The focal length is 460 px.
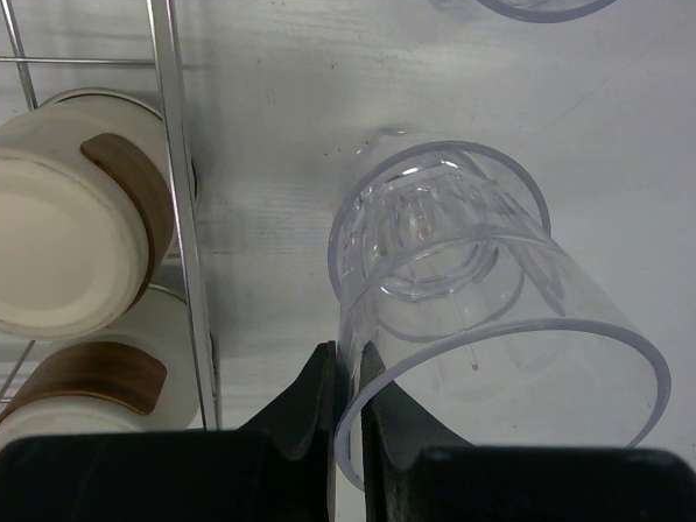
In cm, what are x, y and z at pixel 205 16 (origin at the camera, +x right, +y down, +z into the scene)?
(-6.4, -10.9, 20.6)

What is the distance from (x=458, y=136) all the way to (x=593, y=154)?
7.8 cm

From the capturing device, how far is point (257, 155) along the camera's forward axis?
0.233 m

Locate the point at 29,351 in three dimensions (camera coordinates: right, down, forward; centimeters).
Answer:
(-19.4, 5.5, 27.5)

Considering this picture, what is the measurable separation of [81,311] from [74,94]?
12.0 centimetres

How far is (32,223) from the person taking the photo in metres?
0.134

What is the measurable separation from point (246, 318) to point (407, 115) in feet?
0.478

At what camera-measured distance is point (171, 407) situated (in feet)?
0.599

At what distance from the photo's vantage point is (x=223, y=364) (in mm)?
286

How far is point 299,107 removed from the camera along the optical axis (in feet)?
0.740

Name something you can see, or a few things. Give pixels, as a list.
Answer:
- clear cup (515, 336)

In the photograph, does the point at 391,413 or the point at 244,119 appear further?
the point at 244,119

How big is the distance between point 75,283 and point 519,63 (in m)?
0.216

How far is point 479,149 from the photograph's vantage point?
241 mm

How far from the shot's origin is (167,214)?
0.163 meters

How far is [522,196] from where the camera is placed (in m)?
0.254

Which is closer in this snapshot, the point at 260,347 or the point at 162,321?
the point at 162,321
